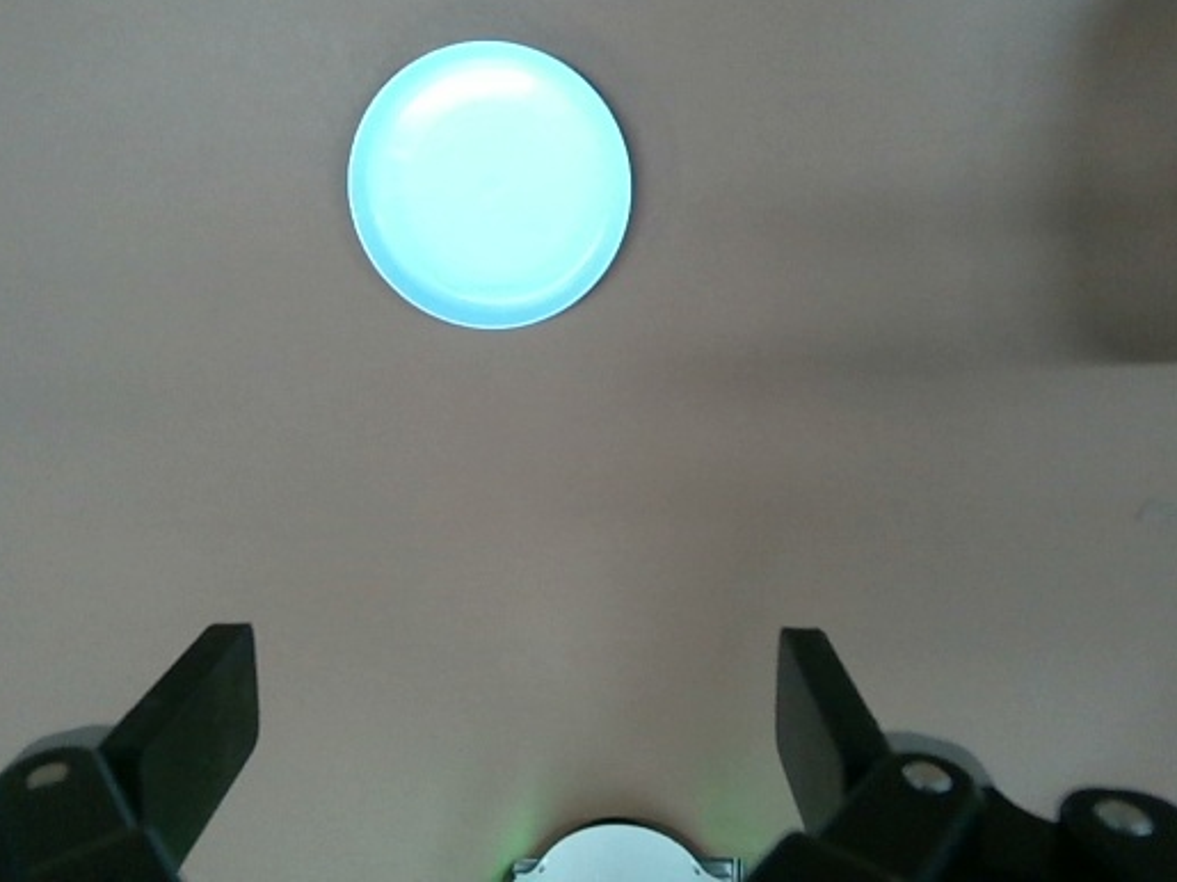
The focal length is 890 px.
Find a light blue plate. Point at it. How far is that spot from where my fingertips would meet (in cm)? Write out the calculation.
Where the fingertips would meet: at (516, 678), depth ~ 16.4 cm
Light blue plate: at (490, 167), depth ~ 58.1 cm
Ahead = object depth - fingertip depth = 58.1 - 16.4 = 41.7 cm
Right of the fingertips ~ -4.3 cm
Down from the fingertips ~ -17.7 cm
Straight-line distance = sqrt(ahead**2 + right**2 + down**2) = sqrt(41.7**2 + (-4.3)**2 + (-17.7)**2) = 45.5 cm
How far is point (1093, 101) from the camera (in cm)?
55.5
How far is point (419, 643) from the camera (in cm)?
68.1
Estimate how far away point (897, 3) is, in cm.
54.8
